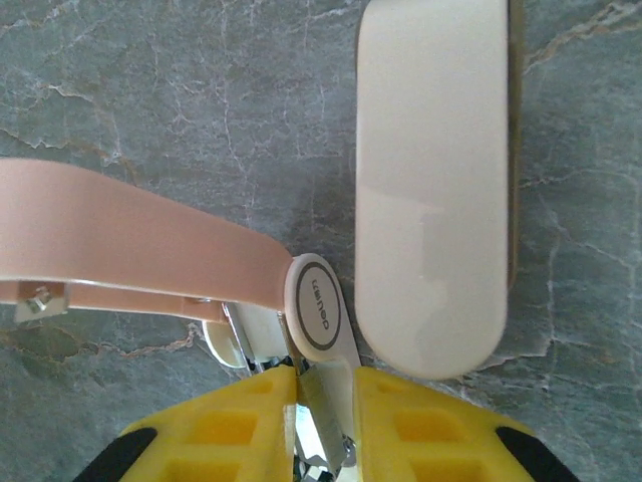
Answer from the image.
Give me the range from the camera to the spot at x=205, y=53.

4.4 inches from the camera.

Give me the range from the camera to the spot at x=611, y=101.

3.0 inches from the camera.

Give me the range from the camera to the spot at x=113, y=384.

6.2 inches from the camera.

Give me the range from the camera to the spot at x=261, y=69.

4.2 inches from the camera.

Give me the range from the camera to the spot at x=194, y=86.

4.6 inches from the camera.

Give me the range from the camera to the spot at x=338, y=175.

4.0 inches from the camera.

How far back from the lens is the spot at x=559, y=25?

The spot at x=559, y=25 sits about 3.0 inches away.

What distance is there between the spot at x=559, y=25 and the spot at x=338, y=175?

Close to 2.2 inches.

